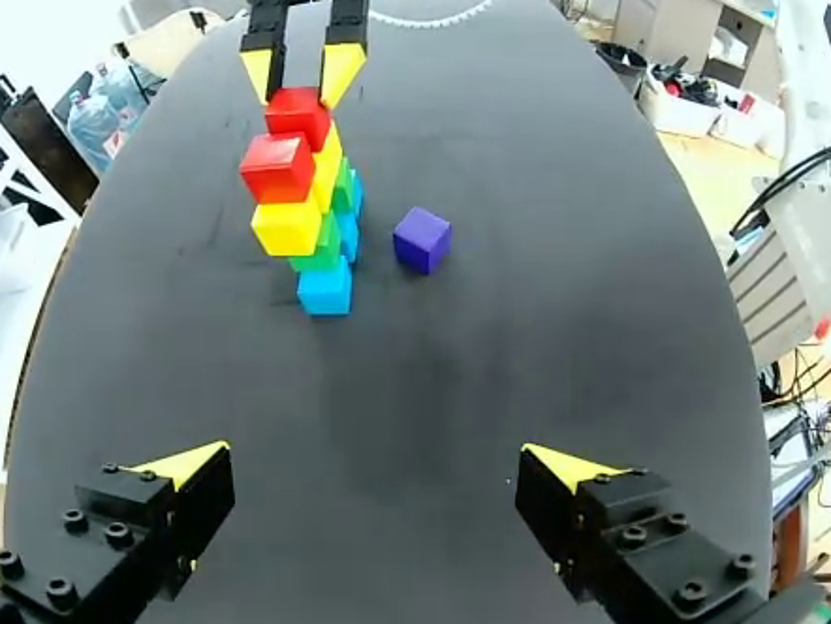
If you measured from the camera, would the yellow cube at <286, 230> or the green cube at <324, 258> be closer?
The yellow cube.
Can you see whether the purple cube at <420, 235> or the red cube at <277, 164> is farther from the camera?
The purple cube.
Is the yellow cube at <286, 230> small enough across to fit a 2.9 inches opening?
Yep.
I want to know how far the red cube at <277, 164> is from the green cube at <324, 258>. In inches, please. Roughly is fine. Don't use digits.
Three inches.
